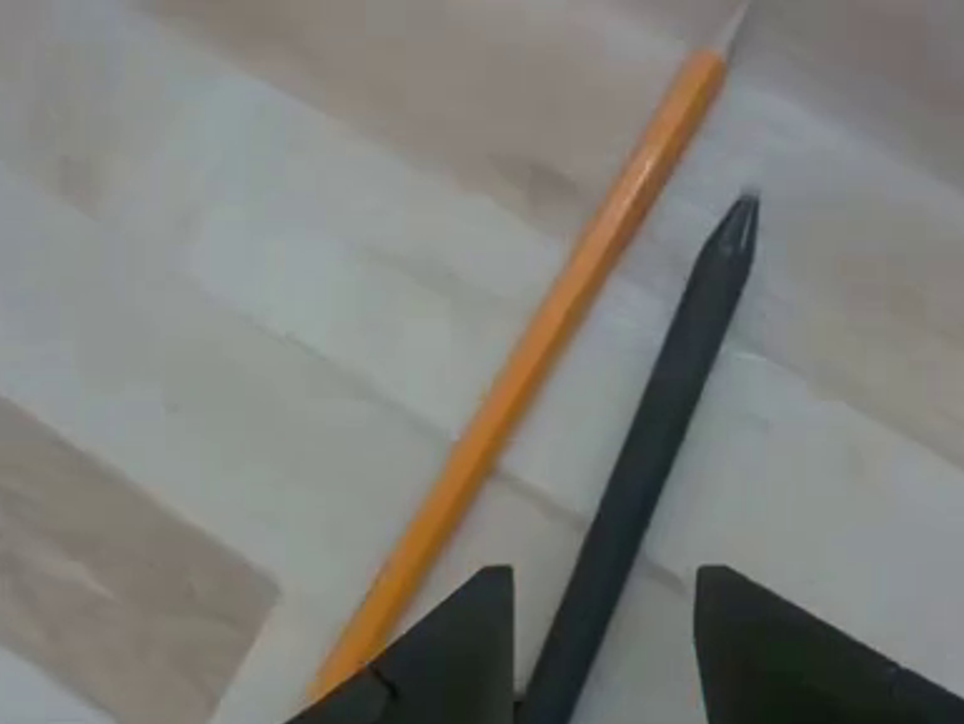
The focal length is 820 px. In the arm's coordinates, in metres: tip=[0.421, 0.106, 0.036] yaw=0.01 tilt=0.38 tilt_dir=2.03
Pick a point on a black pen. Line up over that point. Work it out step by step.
Black pen: pixel (632, 502)
Where the gripper would land: (627, 551)
Offset right in the image ≈ 0.001 m
Offset up in the image ≈ 0.009 m
Image right, in the arm's axes = (cos(yaw), sin(yaw)) = (cos(0.01), sin(0.01)) = (1.000, 0.010)
Image up, in the arm's axes = (-sin(yaw), cos(yaw)) = (-0.010, 1.000)
Move = offset right · image right + offset up · image up = 0.001 · (1.000, 0.010) + 0.009 · (-0.010, 1.000) = (0.001, 0.009) m
Target = tip + move = (0.421, 0.106) + (0.001, 0.009) = (0.422, 0.115) m
Distance to move = √(0.001² + 0.009²) = 0.009 m
Lined up already (within 0.02 m)? 0.009 < 0.02, so yes
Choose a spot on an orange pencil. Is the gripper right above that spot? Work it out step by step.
Orange pencil: pixel (539, 351)
Where the gripper would land: (627, 551)
Offset right in the image ≈ -0.018 m
Offset up in the image ≈ 0.036 m
Image right, in the arm's axes = (cos(yaw), sin(yaw)) = (cos(0.01), sin(0.01)) = (1.000, 0.010)
Image up, in the arm's axes = (-sin(yaw), cos(yaw)) = (-0.010, 1.000)
Move = offset right · image right + offset up · image up = -0.018 · (1.000, 0.010) + 0.036 · (-0.010, 1.000) = (-0.018, 0.036) m
Target = tip + move = (0.421, 0.106) + (-0.018, 0.036) = (0.403, 0.142) m
Distance to move = √((-0.018)² + 0.036²) = 0.040 m
Lined up (within 0.02 m)? 0.040 ≥ 0.02, so no
